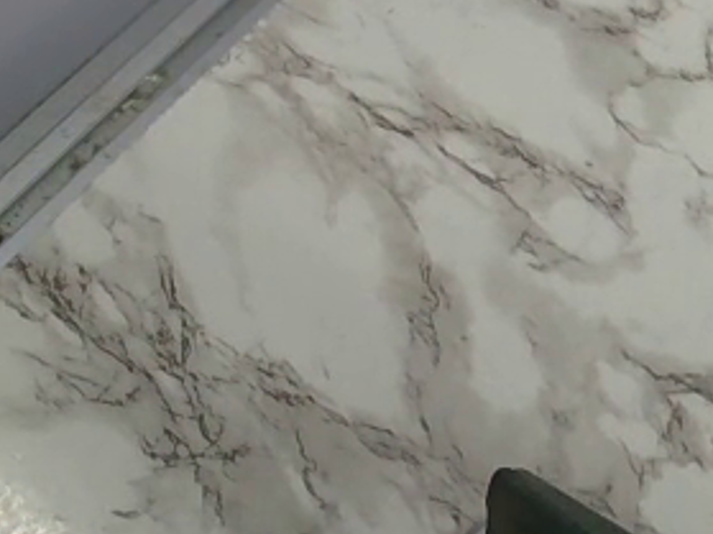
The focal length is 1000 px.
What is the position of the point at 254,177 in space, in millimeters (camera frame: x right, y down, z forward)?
(-40, -34, 392)

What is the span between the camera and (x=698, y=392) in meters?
0.425

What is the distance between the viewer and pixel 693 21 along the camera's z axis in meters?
0.495

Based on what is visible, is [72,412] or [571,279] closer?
[72,412]

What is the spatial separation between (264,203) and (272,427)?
0.088 meters

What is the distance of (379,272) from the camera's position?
396mm

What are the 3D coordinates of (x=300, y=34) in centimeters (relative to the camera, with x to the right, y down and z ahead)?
(-2.4, -9.5, 42.1)

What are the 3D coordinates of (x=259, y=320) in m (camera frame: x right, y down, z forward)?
(-0.037, 0.020, 0.372)

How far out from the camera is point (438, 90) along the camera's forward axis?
17.08 inches

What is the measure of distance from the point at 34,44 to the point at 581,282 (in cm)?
23.5

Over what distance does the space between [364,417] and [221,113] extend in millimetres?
131

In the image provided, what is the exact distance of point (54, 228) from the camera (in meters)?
0.358

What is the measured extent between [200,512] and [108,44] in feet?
0.653

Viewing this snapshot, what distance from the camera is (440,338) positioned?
0.394 metres

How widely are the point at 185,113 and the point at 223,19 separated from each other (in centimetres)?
5.7

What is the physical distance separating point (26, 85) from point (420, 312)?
0.575 feet

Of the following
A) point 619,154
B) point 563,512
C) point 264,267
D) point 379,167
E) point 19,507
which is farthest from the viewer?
point 619,154

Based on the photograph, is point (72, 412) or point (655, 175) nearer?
point (72, 412)

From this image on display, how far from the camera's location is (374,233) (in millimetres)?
400

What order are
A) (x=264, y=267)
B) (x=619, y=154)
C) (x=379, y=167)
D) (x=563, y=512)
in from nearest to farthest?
(x=563, y=512)
(x=264, y=267)
(x=379, y=167)
(x=619, y=154)

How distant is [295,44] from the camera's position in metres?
0.419

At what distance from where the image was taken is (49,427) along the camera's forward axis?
333mm

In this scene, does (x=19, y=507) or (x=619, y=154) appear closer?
(x=19, y=507)
